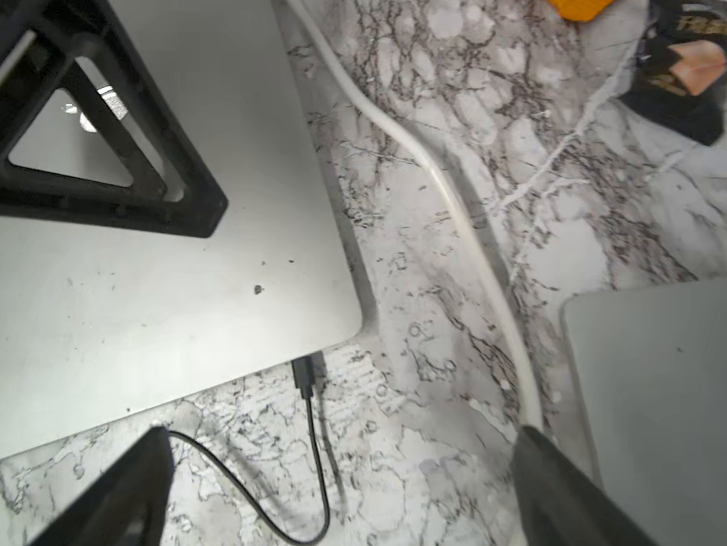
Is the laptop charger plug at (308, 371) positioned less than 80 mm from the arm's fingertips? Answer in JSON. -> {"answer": false}
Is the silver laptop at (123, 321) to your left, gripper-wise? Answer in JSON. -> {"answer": true}
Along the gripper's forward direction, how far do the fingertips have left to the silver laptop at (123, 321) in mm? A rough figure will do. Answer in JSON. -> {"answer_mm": 99}
